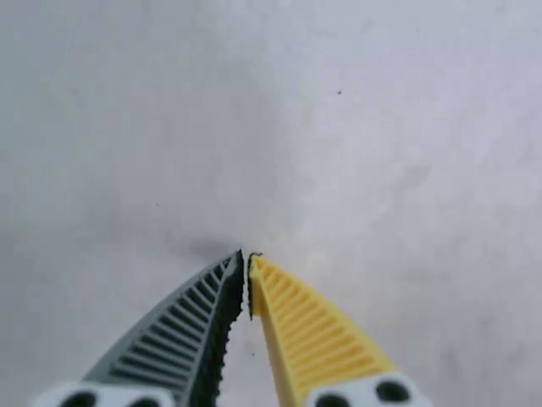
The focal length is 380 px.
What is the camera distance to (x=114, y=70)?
4.90 inches

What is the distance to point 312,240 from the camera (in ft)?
0.44

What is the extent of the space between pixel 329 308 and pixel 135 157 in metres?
0.08

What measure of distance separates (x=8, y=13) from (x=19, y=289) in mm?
91

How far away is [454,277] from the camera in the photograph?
13.7 centimetres

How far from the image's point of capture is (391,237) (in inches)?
5.30

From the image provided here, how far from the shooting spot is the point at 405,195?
0.13m

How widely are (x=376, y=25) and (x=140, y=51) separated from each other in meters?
0.08

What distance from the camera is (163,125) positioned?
0.417 feet

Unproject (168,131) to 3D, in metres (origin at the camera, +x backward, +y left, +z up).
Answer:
(-0.127, 0.035, 0.024)

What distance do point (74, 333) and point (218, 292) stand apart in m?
0.07

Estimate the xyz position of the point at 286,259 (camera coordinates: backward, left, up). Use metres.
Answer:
(-0.134, -0.005, -0.020)

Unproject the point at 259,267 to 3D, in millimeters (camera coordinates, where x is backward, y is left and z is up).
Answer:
(-119, 4, -20)

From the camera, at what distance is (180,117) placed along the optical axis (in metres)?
0.13

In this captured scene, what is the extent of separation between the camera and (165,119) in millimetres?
127

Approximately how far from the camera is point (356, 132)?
0.426ft

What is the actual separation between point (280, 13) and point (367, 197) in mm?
67

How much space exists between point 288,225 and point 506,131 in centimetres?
8.2
